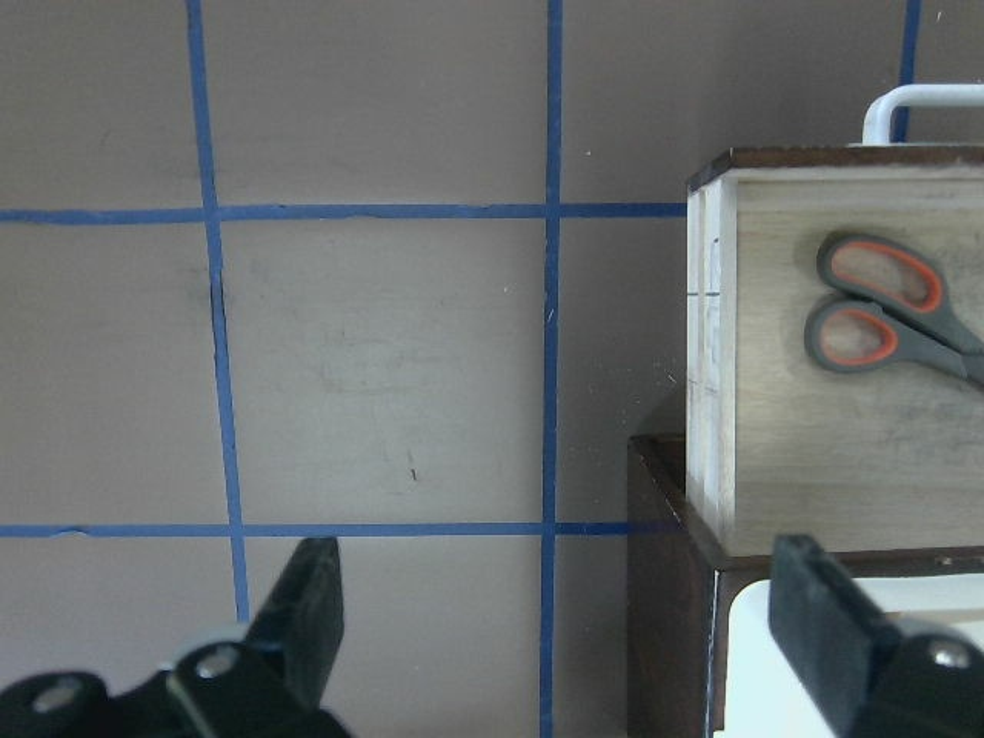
L/R of the white bar handle seen at (927,96) w.r.t. gripper = Right
the white bar handle seen at (927,96) offset from the gripper tips along pointing direction = 9 in
the white bar handle seen at (927,96) above/below tool axis (wrist cam) = Up: 5 in
